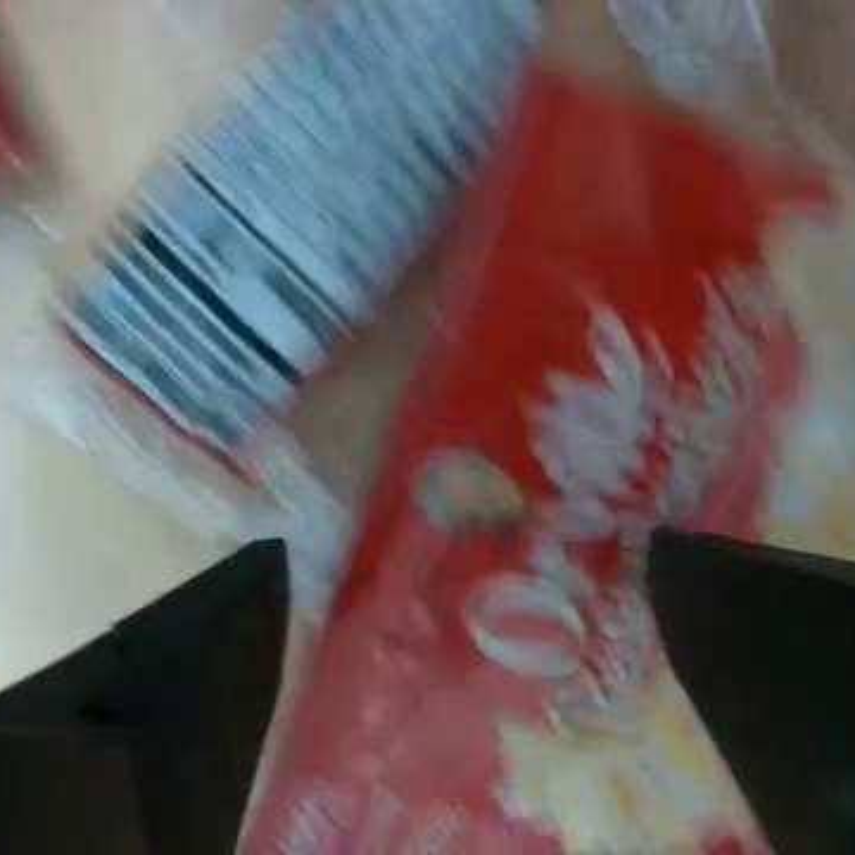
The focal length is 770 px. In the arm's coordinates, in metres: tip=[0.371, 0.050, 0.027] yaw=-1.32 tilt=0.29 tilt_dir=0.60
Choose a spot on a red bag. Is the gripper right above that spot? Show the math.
Red bag: at (583, 476)
Where the gripper would land: (469, 524)
Error right in the picture ≈ 0.020 m
Error up in the picture ≈ 0.008 m
Picture right, in the arm's axes = (cos(yaw), sin(yaw)) = (cos(-1.32), sin(-1.32)) = (0.248, -0.969)
Picture up, in the arm's axes = (-sin(yaw), cos(yaw)) = (0.969, 0.248)
Move = error right * picture right + error up * picture up = 0.020 * (0.248, -0.969) + 0.008 * (0.969, 0.248) = (0.013, -0.017) m
Goal = tip + move = (0.371, 0.050) + (0.013, -0.017) = (0.384, 0.033) m
Length of the move = sqrt(0.013^2 + (-0.017)^2) = 0.021 m
Lined up (within 0.02 m)? 0.021 >= 0.02, so no
